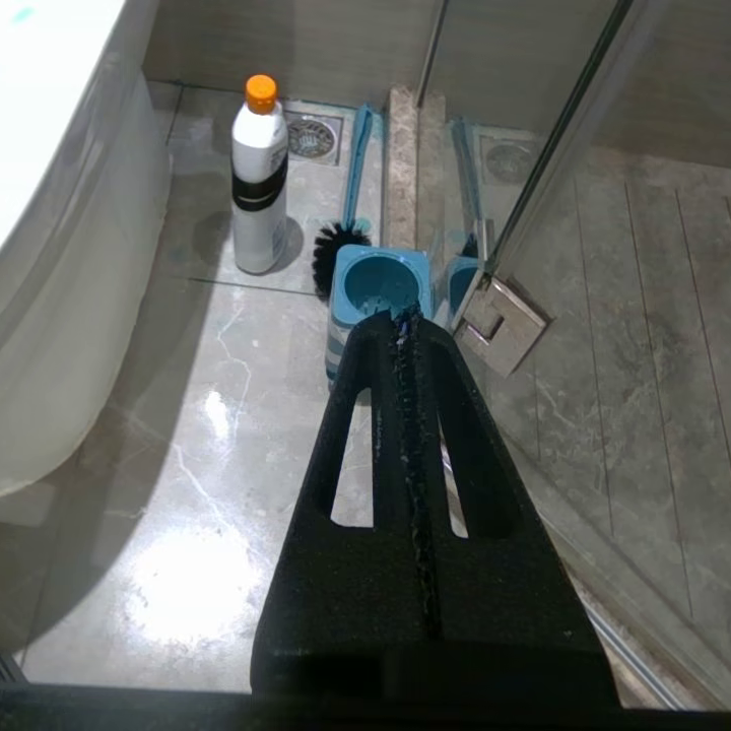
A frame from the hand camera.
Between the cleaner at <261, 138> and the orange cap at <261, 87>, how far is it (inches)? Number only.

2

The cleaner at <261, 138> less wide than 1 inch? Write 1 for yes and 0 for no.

0

